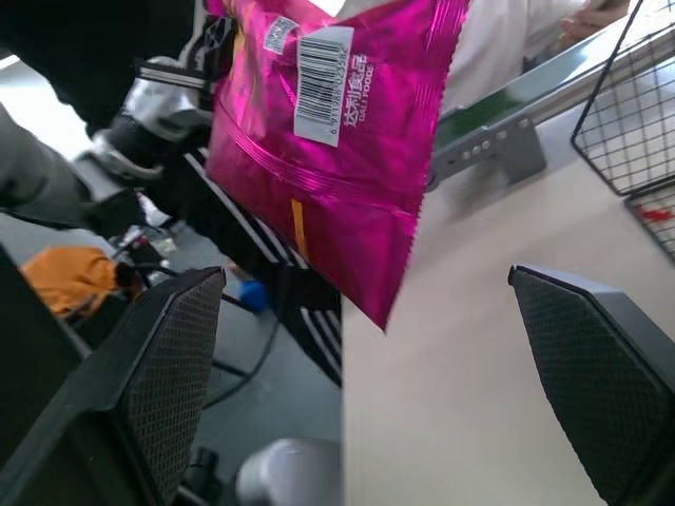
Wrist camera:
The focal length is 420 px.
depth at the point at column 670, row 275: 259 millimeters
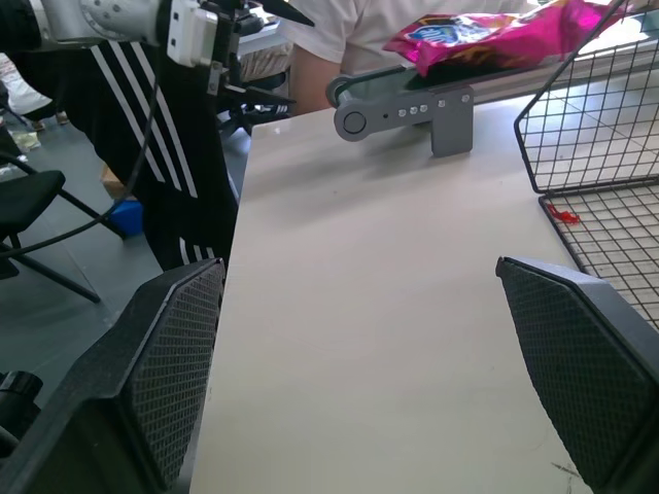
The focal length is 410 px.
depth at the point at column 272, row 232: 380 millimeters
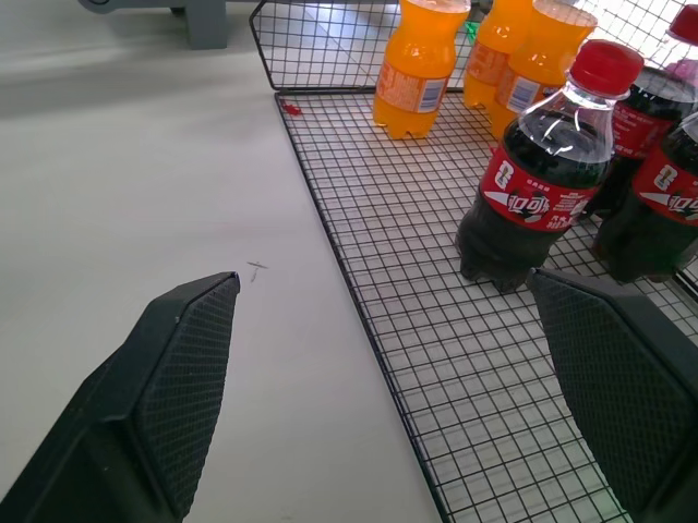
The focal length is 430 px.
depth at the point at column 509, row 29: 405 millimeters
